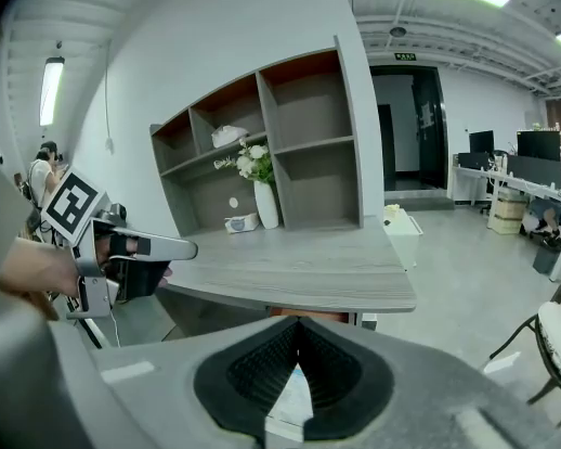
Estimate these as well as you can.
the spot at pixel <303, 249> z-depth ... 42.9 cm
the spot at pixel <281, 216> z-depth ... 69.0 cm
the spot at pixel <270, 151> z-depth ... 50.0 cm
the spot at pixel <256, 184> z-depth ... 61.2 cm
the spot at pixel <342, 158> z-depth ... 53.9 cm
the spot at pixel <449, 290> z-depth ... 79.0 cm
